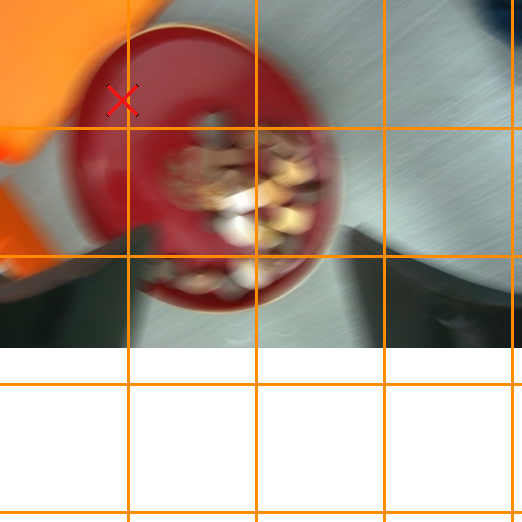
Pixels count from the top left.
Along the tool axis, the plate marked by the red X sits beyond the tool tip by 22.5 cm.
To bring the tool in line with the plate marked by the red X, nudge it left.
